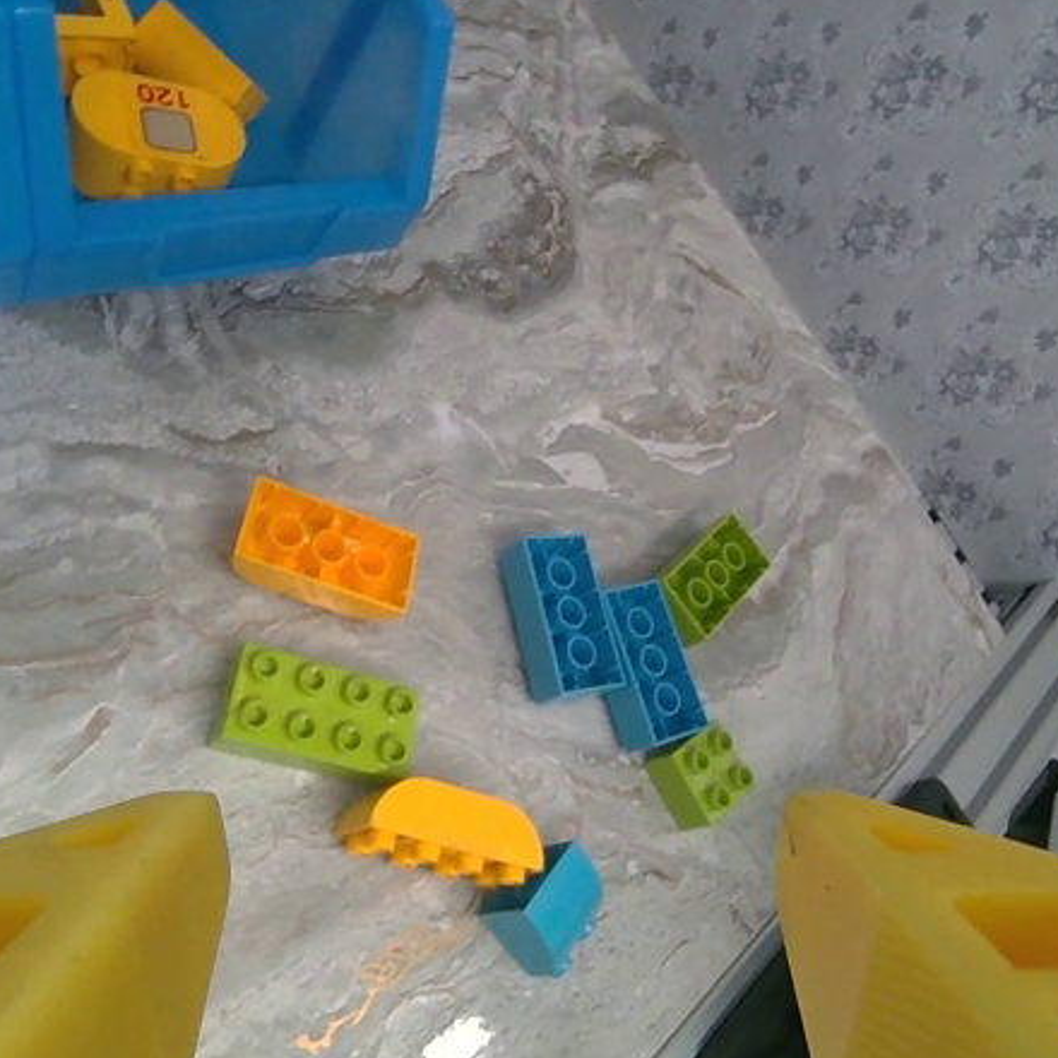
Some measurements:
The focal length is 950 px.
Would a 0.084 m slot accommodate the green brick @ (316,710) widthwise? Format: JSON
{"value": true}
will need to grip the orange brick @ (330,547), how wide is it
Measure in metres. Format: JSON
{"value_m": 0.036}
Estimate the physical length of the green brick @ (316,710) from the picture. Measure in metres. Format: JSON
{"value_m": 0.066}
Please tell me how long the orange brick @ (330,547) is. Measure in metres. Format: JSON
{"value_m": 0.065}
